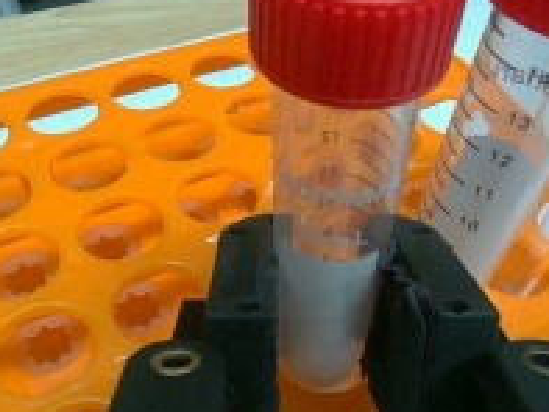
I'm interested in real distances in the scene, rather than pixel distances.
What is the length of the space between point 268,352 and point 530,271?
0.07 meters

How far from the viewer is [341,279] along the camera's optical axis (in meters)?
0.08

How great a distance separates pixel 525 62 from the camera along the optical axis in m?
0.07

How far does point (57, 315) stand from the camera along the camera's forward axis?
0.11 meters

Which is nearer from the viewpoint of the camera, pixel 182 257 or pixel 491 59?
pixel 491 59

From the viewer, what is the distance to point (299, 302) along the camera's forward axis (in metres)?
0.08

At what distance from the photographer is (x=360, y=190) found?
6.4cm

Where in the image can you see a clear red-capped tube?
[333, 193]

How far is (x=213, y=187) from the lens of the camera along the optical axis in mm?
140

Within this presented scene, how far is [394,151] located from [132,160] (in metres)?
0.09

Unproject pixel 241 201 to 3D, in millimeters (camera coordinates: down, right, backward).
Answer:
(-1, -8, -139)

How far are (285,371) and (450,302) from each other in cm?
3.2

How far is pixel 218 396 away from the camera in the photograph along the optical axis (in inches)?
2.48

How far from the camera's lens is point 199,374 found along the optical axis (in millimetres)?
67

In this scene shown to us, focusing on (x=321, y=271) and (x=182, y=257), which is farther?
(x=182, y=257)

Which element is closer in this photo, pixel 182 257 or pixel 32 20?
pixel 182 257

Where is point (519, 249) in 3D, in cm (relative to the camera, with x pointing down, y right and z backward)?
(0.9, 4.8, -11.9)

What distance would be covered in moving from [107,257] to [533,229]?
0.09m
